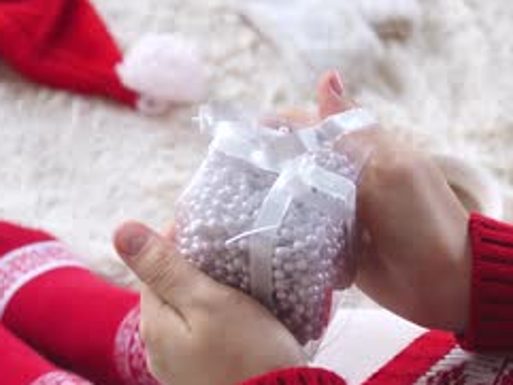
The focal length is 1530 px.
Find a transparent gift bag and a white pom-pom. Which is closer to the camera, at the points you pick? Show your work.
Transparent gift bag: at (277, 211), depth ≈ 79.3 cm
White pom-pom: at (164, 73), depth ≈ 122.0 cm
Compare the depths: 79.3 < 122.0
Closer: transparent gift bag
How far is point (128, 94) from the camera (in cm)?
123.1
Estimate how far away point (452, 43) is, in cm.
129.0
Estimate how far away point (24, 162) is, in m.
1.197
